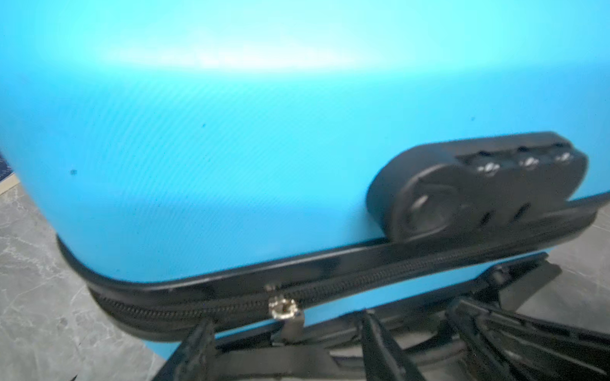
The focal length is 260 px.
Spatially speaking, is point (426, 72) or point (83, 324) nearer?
point (426, 72)

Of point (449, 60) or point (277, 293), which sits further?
point (277, 293)

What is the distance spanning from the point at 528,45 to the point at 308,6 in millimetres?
68

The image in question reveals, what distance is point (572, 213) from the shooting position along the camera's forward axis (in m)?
0.133

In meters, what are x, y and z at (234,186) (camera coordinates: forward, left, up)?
(0.071, 0.020, 0.001)

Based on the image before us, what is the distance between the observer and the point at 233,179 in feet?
0.228

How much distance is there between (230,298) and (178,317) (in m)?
0.021

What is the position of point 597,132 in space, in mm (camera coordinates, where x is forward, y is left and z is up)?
(103, -111, 21)

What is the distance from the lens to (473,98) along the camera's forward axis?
7.7 centimetres

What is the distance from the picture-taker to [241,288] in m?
0.093

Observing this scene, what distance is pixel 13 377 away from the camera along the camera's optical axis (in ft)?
0.529

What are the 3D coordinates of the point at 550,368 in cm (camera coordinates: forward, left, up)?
(12.9, -11.4, -7.7)

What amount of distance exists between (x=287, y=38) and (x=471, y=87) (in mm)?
54

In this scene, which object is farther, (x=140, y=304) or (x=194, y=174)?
(x=140, y=304)

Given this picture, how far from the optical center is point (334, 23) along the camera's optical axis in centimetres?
6.4

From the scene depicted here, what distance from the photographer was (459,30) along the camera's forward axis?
7.3cm

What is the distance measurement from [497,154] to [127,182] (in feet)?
0.358

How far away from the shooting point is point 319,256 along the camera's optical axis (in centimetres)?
9.5

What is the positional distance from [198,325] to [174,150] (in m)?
0.059

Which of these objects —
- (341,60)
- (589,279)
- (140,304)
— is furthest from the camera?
(589,279)

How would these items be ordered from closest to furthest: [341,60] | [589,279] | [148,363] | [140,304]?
[341,60] → [140,304] → [148,363] → [589,279]

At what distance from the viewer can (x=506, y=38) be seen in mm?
77

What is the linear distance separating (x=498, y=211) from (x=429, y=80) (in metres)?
0.053
